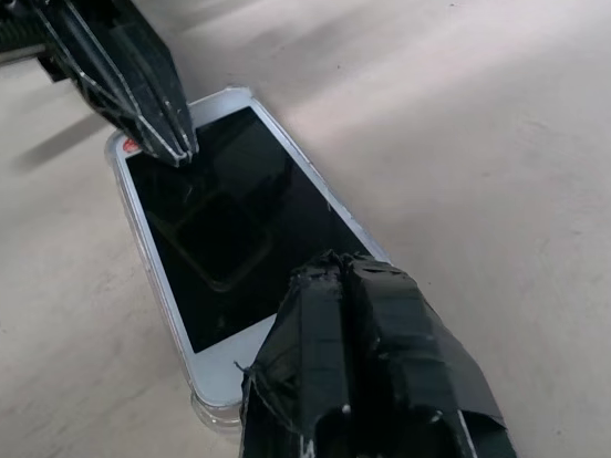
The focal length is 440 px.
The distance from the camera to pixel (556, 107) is 15.0 centimeters.
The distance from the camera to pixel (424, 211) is 13.1 centimeters.
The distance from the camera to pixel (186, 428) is 10.3 centimeters.
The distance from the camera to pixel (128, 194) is 14.5 centimeters.
